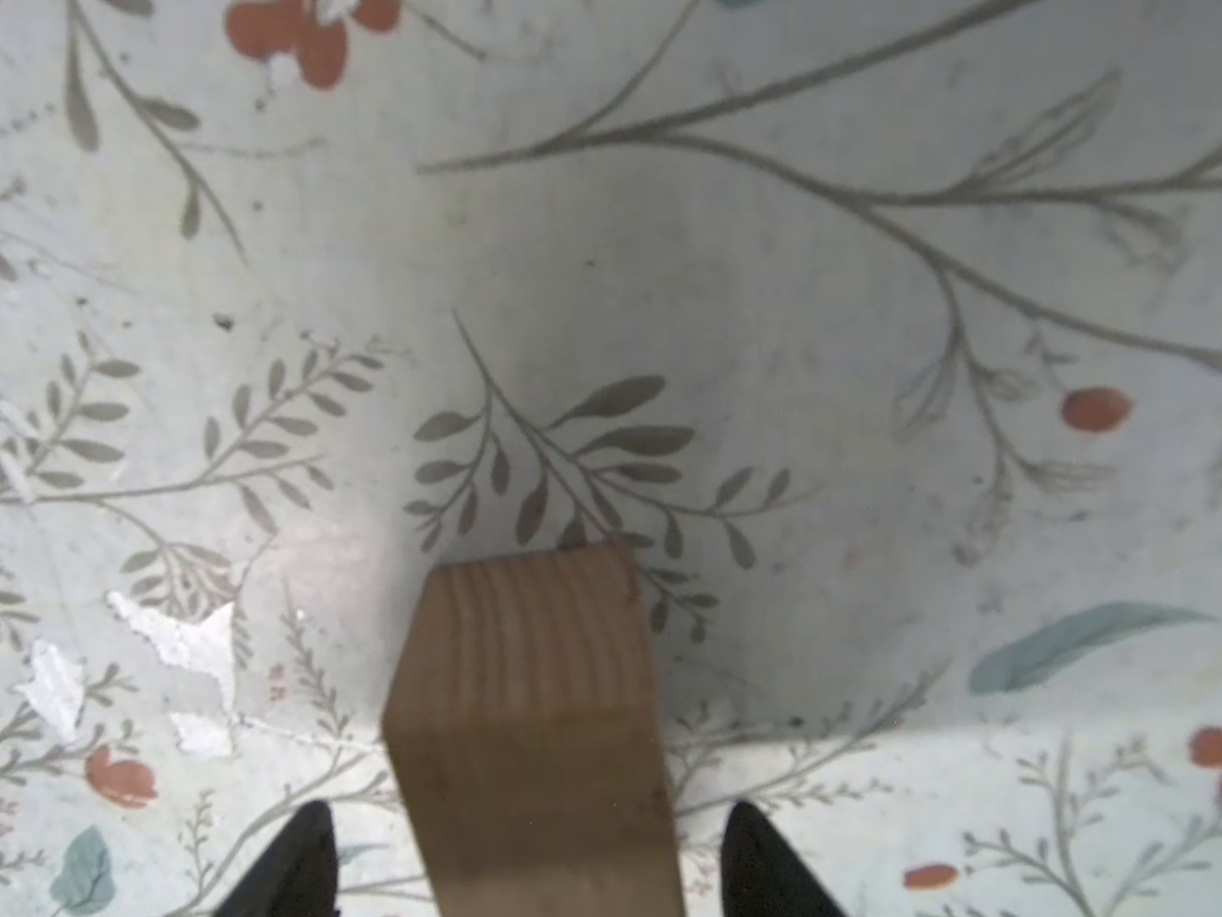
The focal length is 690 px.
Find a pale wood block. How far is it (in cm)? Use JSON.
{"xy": [520, 720], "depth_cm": 6.9}
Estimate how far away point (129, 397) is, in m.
0.091
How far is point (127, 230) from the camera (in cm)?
8.3
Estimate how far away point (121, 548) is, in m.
0.099
